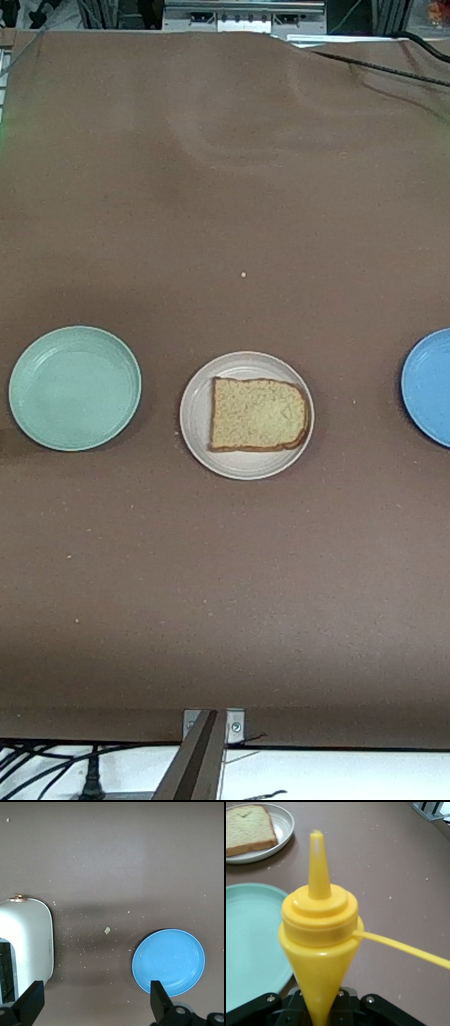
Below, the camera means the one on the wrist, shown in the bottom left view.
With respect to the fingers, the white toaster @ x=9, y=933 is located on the left.
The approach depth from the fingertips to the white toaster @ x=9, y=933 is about 15.2 centimeters.
